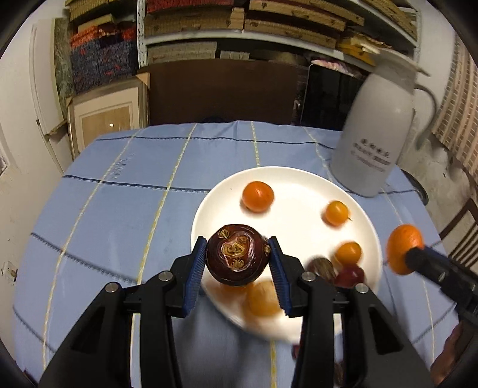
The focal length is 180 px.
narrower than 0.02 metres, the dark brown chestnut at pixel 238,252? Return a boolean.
false
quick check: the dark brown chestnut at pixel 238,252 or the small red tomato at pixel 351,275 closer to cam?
Closer: the dark brown chestnut
